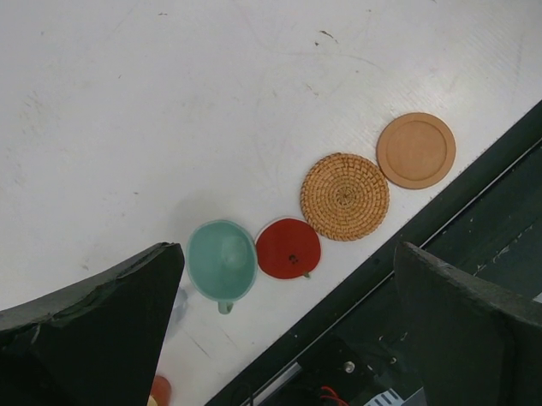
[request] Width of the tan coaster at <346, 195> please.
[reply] 106 millimetres or so.
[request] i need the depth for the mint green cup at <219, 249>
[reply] 480 millimetres.
